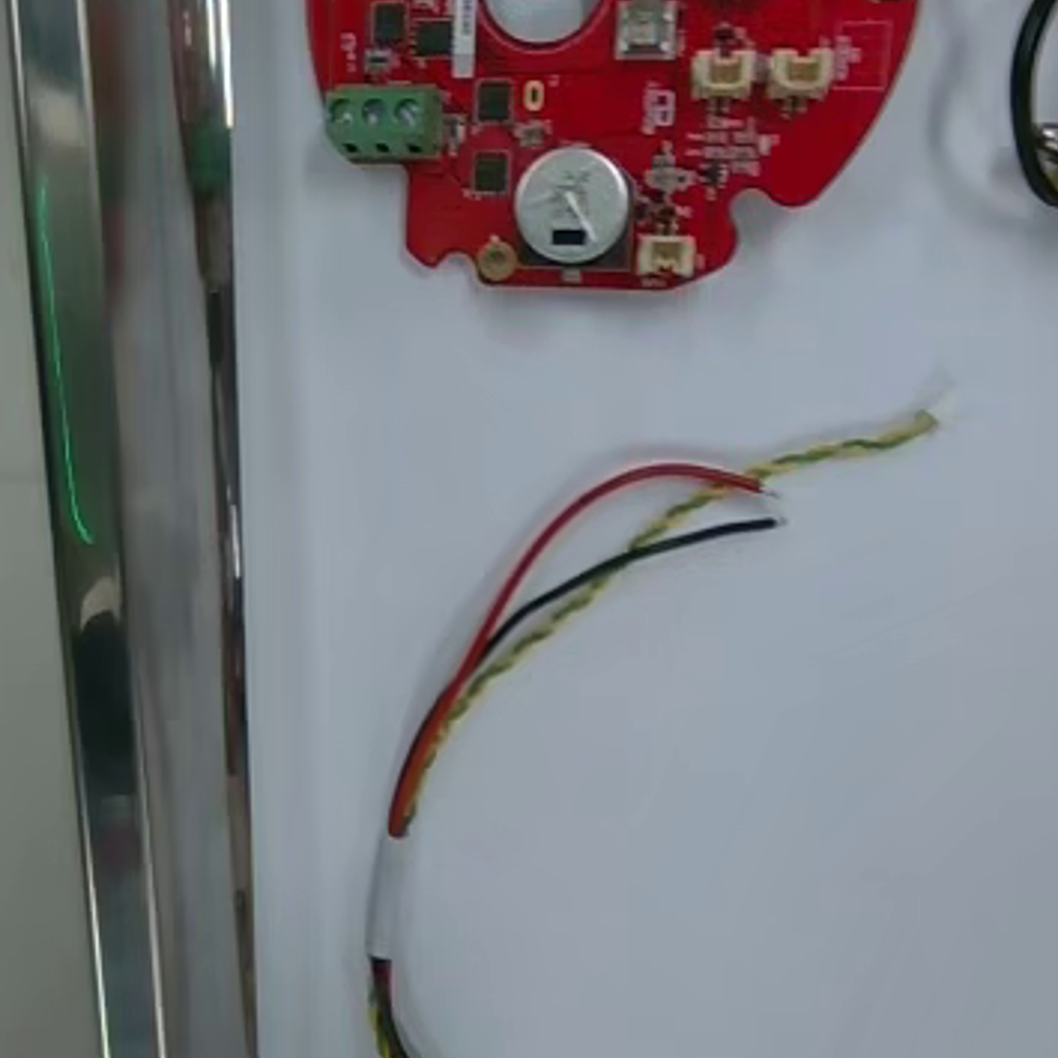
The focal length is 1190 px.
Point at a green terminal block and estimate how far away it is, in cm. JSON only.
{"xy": [357, 121], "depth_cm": 18.2}
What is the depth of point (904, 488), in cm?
19.7
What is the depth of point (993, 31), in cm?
18.2
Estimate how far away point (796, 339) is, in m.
0.193
